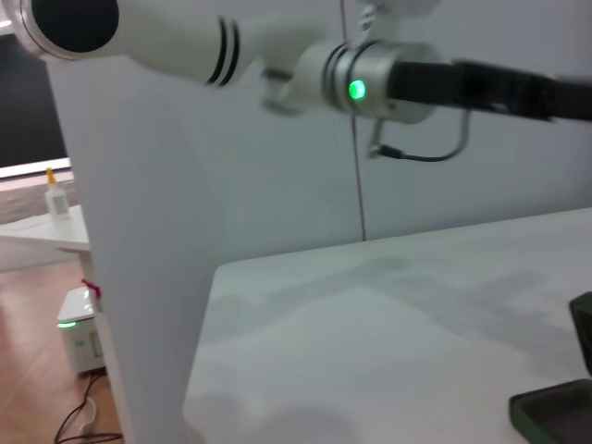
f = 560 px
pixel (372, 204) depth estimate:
82.8 centimeters
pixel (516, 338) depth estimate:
50.7 centimeters
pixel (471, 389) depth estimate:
43.9 centimeters
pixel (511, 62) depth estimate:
79.3 centimeters
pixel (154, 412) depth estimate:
88.0 centimeters
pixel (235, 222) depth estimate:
81.1 centimeters
